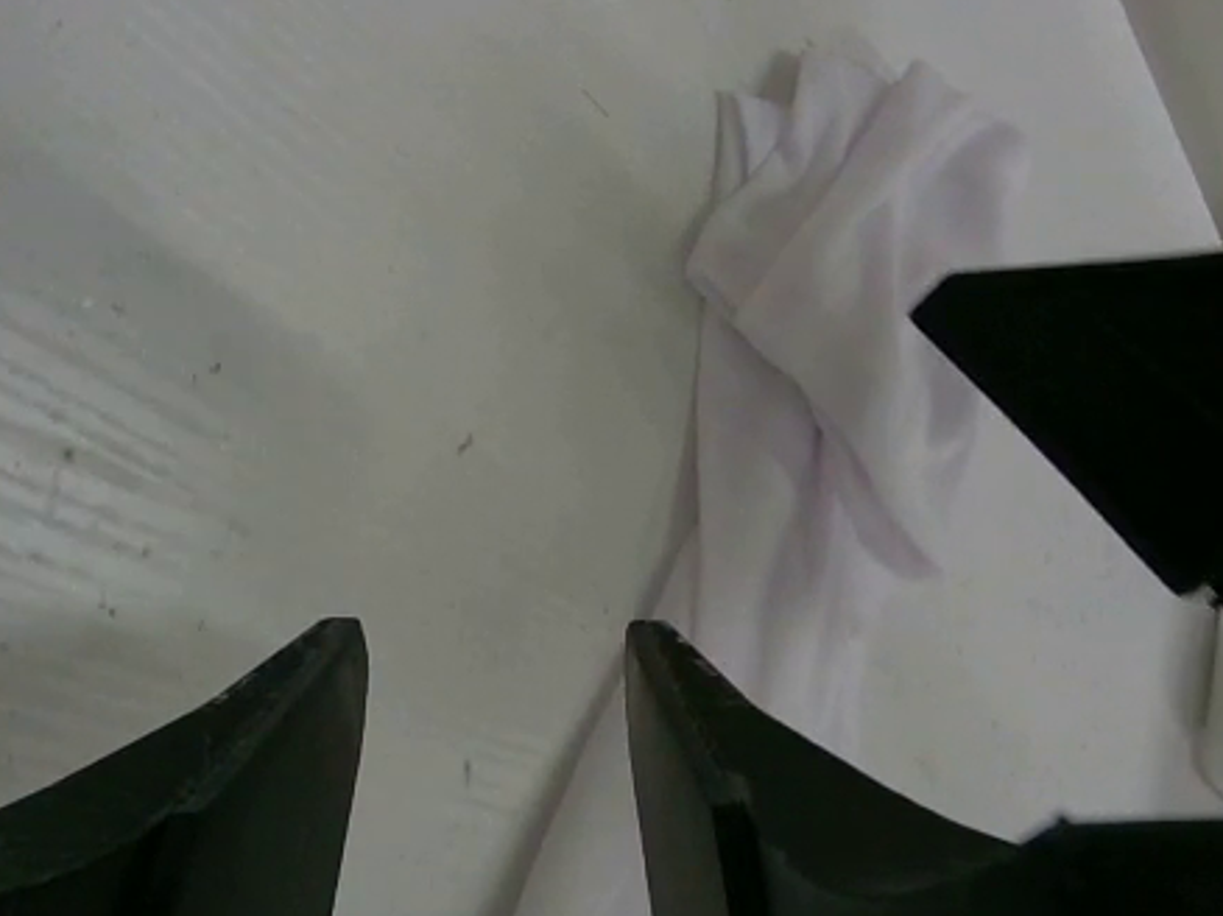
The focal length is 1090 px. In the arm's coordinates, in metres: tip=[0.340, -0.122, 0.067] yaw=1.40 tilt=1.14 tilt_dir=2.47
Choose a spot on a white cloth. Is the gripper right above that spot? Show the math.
White cloth: pixel (864, 188)
Going straight down, the gripper lands at: (271, 630)
Offset right in the picture ≈ 0.162 m
Offset up in the picture ≈ 0.110 m
Picture right, in the arm's axes = (cos(yaw), sin(yaw)) = (cos(1.40), sin(1.40)) = (0.170, 0.985)
Picture up, in the arm's axes = (-sin(yaw), cos(yaw)) = (-0.985, 0.170)
Move = offset right × picture right + offset up × picture up = 0.162 × (0.170, 0.985) + 0.110 × (-0.985, 0.170) = (-0.081, 0.178) m
Goal = tip + move = (0.340, -0.122) + (-0.081, 0.178) = (0.259, 0.056) m
Length of the move = √((-0.081)² + 0.178²) = 0.196 m
Lined up (within 0.02 m)? 0.196 ≥ 0.02, so no
